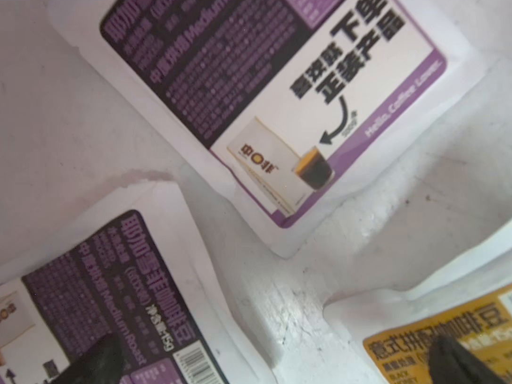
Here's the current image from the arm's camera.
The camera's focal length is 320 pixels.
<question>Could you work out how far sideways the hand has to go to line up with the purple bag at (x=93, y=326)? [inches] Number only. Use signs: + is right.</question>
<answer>-2.8</answer>
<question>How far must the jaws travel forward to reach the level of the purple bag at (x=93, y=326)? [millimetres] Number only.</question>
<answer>23</answer>
